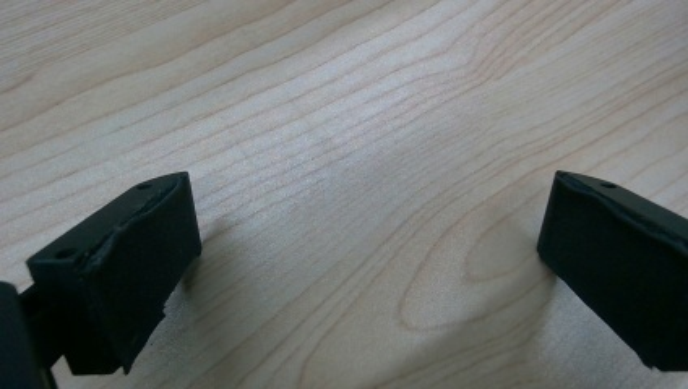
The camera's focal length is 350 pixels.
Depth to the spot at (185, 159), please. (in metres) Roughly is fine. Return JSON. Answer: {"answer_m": 0.10}
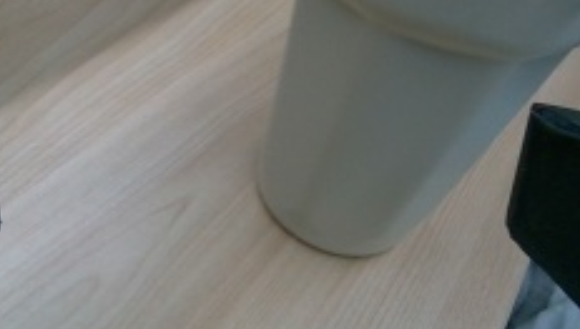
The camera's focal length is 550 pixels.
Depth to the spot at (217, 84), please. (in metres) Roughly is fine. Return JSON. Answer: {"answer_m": 0.27}
